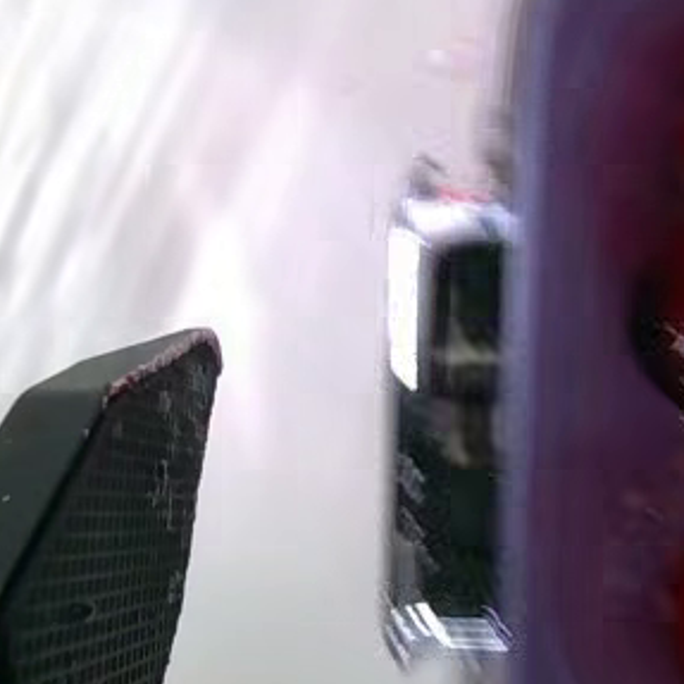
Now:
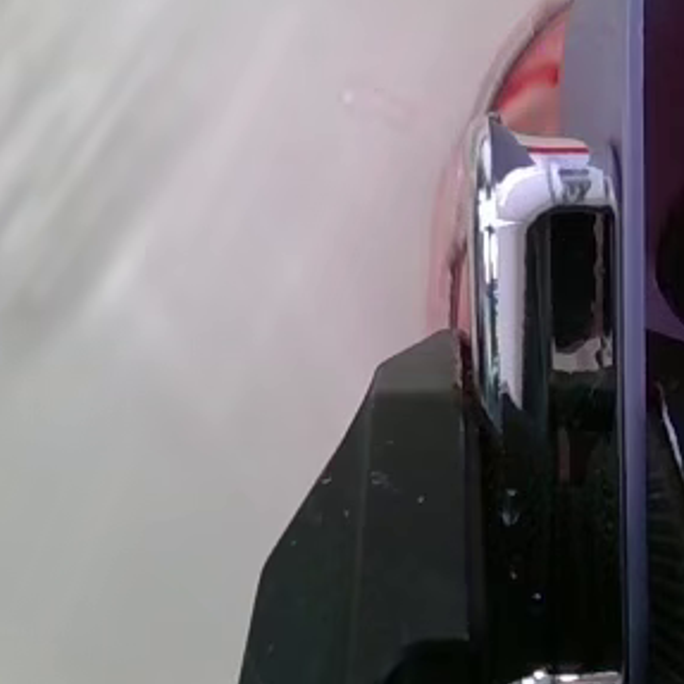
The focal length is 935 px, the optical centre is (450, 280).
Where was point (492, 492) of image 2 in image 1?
on the gripper
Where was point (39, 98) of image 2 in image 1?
[76, 112]
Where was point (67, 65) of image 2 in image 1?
[102, 68]
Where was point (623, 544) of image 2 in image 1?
on the gripper
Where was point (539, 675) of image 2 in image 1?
on the gripper
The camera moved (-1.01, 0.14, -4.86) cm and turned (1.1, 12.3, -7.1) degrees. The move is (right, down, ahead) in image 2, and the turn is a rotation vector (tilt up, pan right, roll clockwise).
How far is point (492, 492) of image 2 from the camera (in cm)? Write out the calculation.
Match in image 1: it moves with the camera, so can't triangulate
Depth ≈ 7.2 cm
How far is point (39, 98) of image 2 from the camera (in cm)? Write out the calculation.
Match in image 1: (76, 112)
Lens distortion: small
With the camera's turn undone = (76, 112) rotated by (-1.1, -12.3, 7.1) degrees = (-154, 48)
Shift in x = -154 - 39 = -193 px
Pixels from centre = -154 - 450 = -604 px
Depth = (focal length * move right - pixels from centre * move ahead) / shift = (935 * (-1.01) - (-604) * (-4.86)) / (-193) = (-944.35 - 2935.44) / (-193) = -3879.79 / (-193) = 20.1 cm
